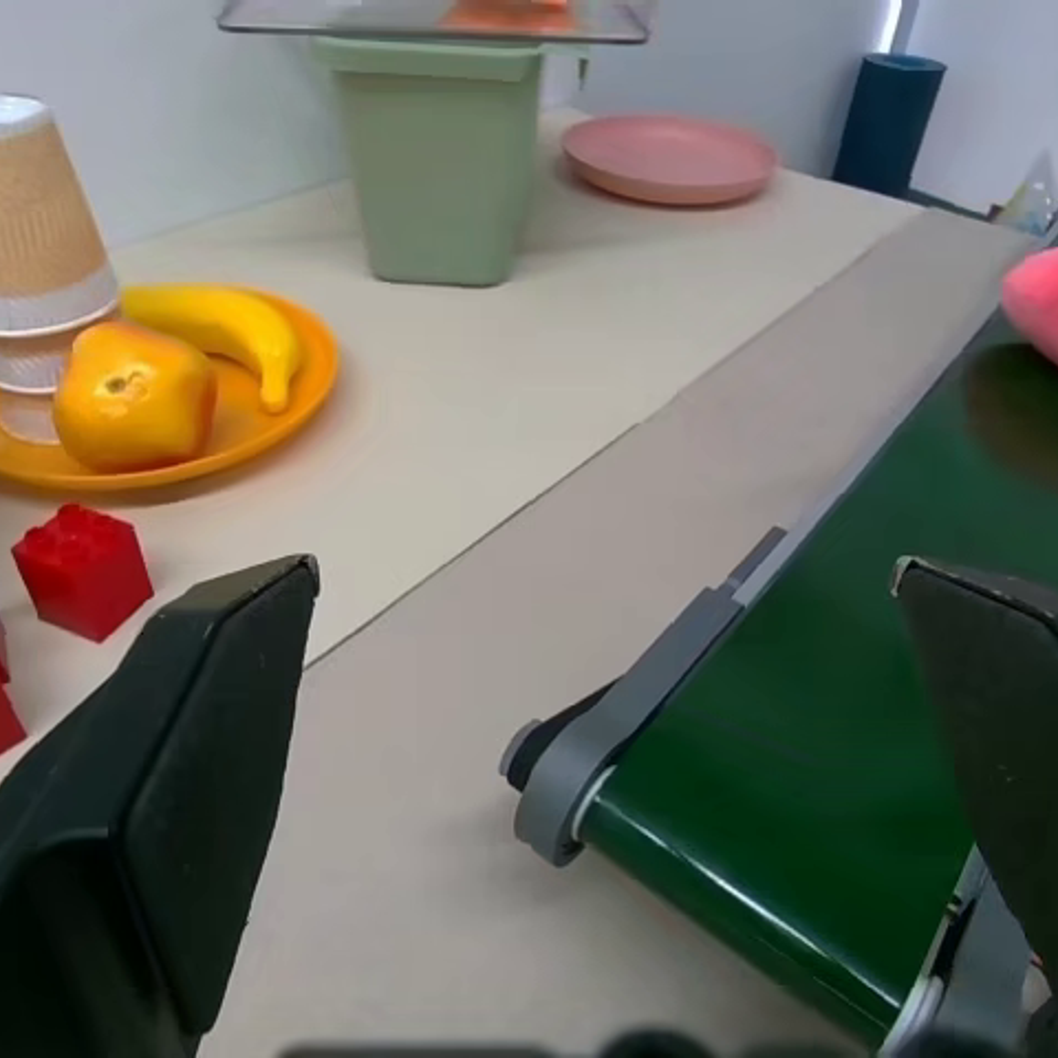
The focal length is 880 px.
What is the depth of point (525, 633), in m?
0.345
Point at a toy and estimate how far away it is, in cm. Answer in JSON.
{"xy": [82, 571], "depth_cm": 31.0}
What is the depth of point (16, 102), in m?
0.358
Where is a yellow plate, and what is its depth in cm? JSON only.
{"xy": [245, 430], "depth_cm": 43.0}
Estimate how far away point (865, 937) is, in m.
0.188
